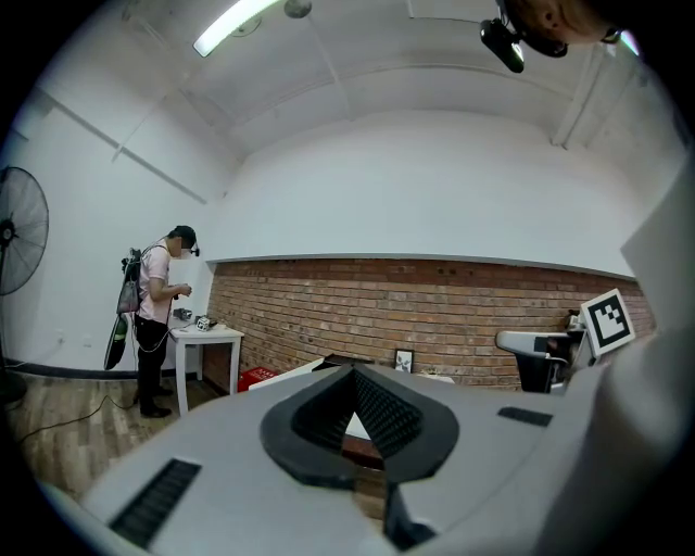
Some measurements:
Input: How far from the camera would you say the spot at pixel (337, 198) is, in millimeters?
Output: 1122
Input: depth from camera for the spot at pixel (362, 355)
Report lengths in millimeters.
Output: 949
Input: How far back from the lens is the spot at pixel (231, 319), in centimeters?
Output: 135.6
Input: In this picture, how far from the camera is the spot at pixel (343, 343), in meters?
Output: 1.001
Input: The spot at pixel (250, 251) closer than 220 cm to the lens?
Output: yes
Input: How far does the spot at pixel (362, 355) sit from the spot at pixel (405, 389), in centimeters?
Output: 96.8
